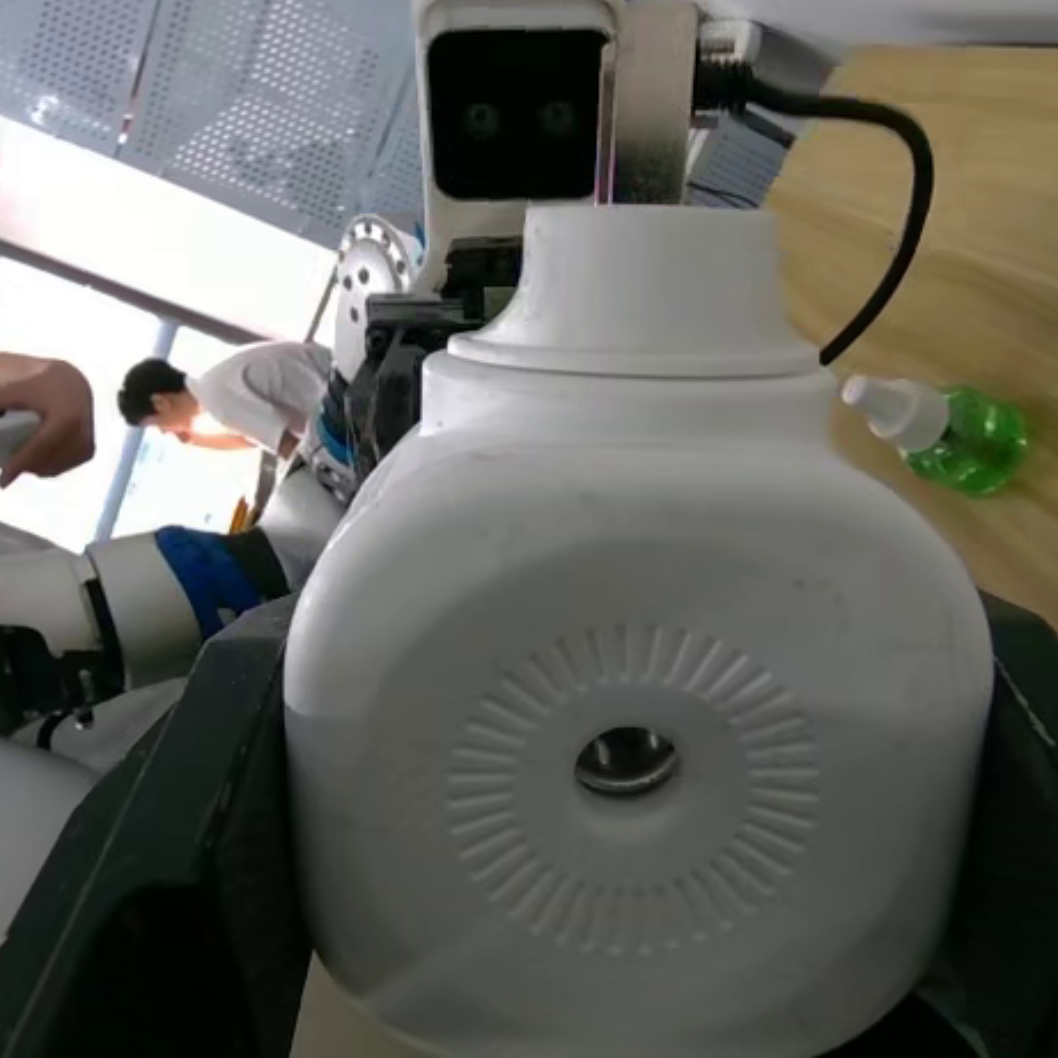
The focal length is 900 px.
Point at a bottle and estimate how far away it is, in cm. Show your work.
Pixel: (955, 437)
Endpoints: (913, 470), (948, 388)
Apparent size = √((948 − 913)² + (470 − 388)²) = 89 px
Physical size ≈ 3.8 cm
Distance = focal length × physical size / apparent size = 900 × 3.8 / 89 = 38.4 cm
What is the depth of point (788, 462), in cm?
6.6
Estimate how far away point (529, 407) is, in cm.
7.0
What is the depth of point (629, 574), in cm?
6.5
